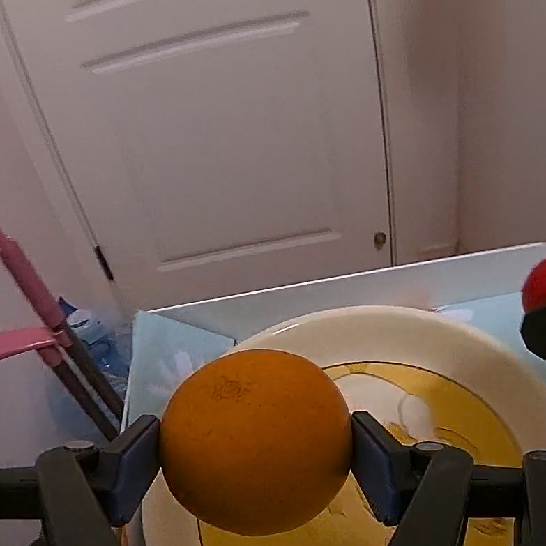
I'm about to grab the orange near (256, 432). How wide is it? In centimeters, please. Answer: About 5.1 centimeters.
